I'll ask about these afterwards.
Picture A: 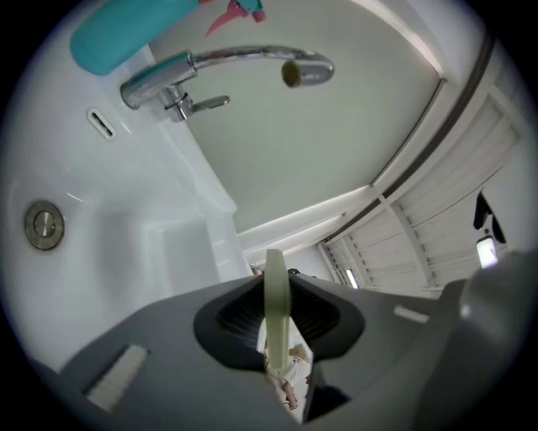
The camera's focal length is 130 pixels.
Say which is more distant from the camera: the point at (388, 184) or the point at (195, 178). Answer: That's the point at (388, 184).
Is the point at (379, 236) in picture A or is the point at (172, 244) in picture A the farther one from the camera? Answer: The point at (379, 236) in picture A, by depth.
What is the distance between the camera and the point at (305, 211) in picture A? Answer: That's 1.47 m.
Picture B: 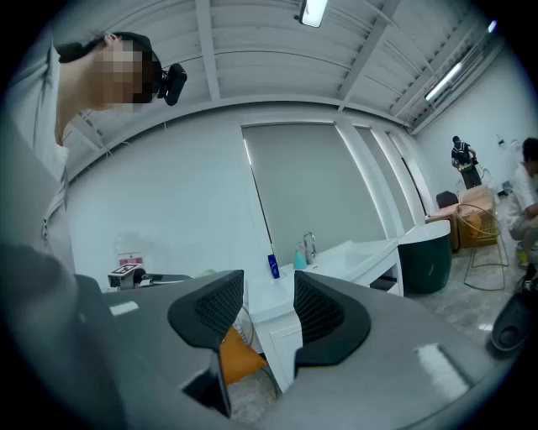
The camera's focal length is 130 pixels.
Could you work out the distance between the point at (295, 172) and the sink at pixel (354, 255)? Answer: 1.06 m or so.
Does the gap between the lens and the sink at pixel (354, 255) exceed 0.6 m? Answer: yep
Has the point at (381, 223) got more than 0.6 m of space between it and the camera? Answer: yep
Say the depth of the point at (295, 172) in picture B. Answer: Somewhere near 1.44 m.
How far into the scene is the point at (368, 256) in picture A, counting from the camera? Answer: It's 2.56 m away.
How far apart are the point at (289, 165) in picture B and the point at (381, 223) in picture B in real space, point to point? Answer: It's about 1.52 m.
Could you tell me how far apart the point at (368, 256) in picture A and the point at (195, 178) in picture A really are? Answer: Best guess: 3.60 m.
